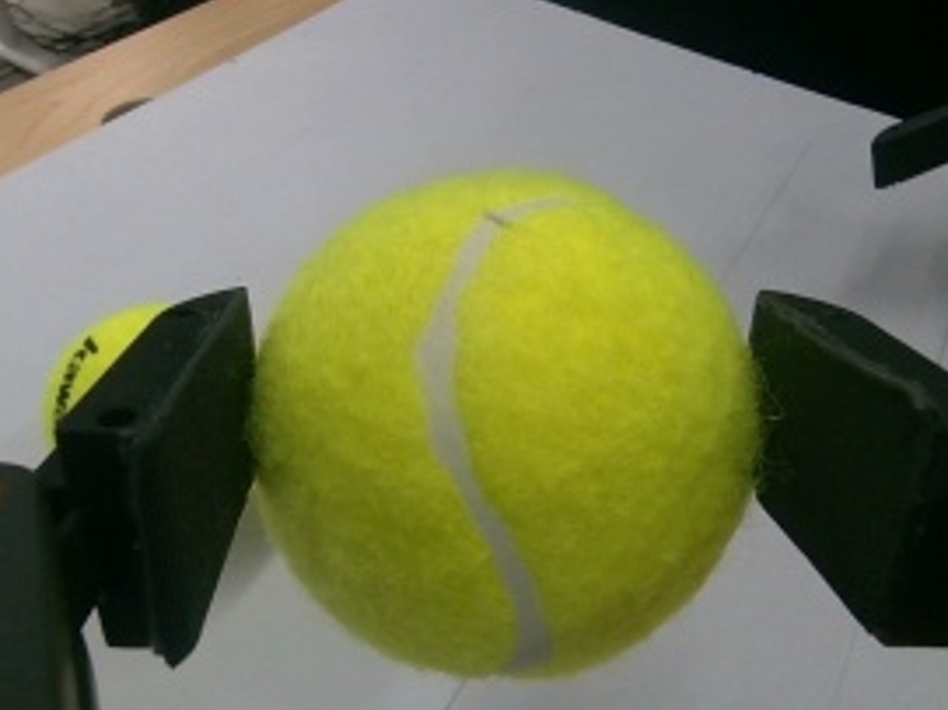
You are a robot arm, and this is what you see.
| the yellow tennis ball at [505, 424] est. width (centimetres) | 6.6 |
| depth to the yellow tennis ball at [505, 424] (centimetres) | 8.5 |
